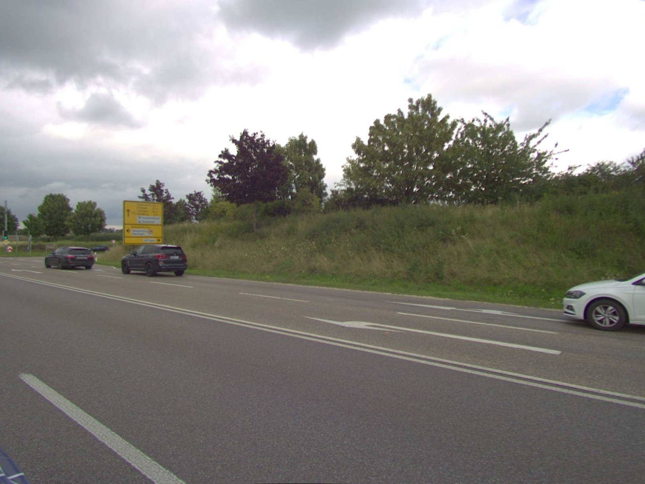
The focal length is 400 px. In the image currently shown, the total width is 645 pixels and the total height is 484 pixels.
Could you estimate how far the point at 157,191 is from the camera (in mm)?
46132

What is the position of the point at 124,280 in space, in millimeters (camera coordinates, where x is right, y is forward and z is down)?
(-9464, 18735, 1784)

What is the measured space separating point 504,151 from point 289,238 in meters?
14.0

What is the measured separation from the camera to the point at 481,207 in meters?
22.3

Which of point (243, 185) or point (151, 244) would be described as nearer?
point (243, 185)

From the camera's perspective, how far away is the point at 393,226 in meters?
21.7

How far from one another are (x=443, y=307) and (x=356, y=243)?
11.3 metres

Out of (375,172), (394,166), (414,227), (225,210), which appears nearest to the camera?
(414,227)

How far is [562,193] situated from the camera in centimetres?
2169

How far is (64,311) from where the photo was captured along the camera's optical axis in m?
9.11

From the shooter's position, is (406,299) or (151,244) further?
(151,244)

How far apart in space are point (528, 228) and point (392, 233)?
247 inches

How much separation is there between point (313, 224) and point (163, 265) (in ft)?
34.6

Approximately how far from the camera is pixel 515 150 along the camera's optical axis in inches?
957

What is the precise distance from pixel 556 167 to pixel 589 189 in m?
6.69

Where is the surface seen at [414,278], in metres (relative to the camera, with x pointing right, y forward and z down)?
(3.95, 17.58, 1.51)

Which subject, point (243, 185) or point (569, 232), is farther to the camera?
point (243, 185)

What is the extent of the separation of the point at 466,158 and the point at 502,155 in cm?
218

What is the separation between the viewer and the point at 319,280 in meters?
20.0

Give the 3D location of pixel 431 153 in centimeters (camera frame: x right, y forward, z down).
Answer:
(733, 2743, -574)

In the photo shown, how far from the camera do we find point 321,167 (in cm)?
4132

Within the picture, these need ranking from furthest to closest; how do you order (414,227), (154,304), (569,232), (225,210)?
(225,210) > (414,227) > (569,232) > (154,304)

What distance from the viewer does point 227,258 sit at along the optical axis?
1081 inches
